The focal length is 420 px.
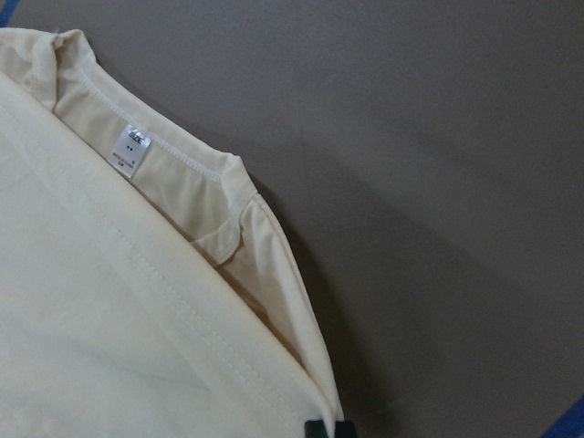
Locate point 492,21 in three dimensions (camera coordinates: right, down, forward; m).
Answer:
(0.089, -0.088, 0.188)

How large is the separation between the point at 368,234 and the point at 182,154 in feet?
0.355

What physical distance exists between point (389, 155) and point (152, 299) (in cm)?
13.6

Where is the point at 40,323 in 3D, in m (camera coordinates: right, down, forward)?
(-0.150, 0.063, 0.251)

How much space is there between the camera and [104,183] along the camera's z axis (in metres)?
0.227

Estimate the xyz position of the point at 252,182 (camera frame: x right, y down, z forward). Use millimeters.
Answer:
(-22, -18, 222)

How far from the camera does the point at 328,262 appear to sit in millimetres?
210

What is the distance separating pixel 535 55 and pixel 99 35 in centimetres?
23.7

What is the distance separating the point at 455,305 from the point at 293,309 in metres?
0.074

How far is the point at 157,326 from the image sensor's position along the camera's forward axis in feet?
0.711

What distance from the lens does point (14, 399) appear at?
0.831 feet

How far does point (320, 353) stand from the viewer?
0.171 m

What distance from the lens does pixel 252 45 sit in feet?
0.733

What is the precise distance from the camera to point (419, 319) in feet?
0.644

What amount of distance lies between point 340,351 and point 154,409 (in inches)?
4.01

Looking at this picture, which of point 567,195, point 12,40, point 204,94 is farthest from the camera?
point 12,40

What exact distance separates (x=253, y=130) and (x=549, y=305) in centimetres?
16.1

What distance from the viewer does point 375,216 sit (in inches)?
7.98

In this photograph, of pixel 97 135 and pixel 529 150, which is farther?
pixel 97 135

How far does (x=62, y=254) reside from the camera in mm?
249

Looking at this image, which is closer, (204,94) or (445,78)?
(445,78)

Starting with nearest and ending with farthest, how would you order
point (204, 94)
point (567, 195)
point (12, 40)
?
point (567, 195) < point (204, 94) < point (12, 40)
